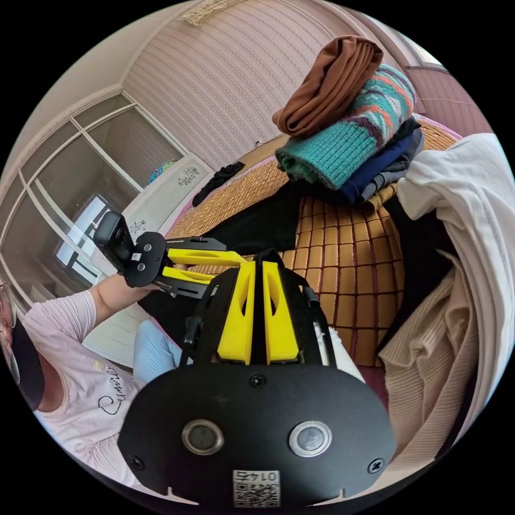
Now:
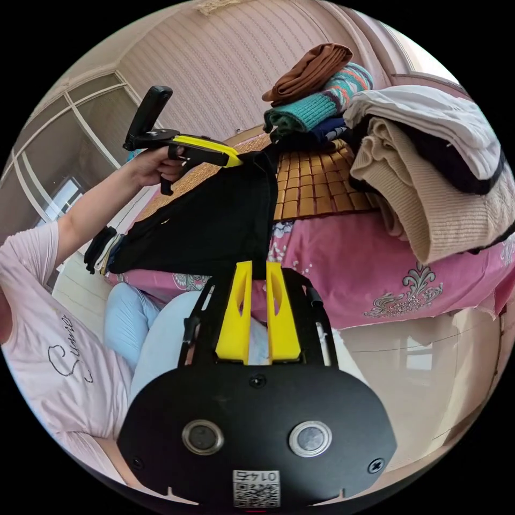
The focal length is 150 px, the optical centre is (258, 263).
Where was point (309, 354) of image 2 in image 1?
on the gripper
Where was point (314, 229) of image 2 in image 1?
hidden
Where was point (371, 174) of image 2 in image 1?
[398, 381]
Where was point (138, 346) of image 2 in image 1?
hidden
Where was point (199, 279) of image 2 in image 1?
hidden
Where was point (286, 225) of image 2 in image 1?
hidden
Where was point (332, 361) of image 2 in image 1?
on the gripper
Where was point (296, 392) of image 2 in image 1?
on the gripper
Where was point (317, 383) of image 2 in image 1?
on the gripper
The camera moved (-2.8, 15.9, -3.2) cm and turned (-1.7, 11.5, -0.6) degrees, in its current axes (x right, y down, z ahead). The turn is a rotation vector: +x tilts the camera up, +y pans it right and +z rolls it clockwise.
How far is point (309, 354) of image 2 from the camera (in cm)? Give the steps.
Match in image 1: it moves with the camera, so can't triangulate
Estimated depth ≈ 5.6 cm
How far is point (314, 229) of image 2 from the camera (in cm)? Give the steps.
Match in image 1: hidden, so can't triangulate
Estimated depth ≈ 16.9 cm
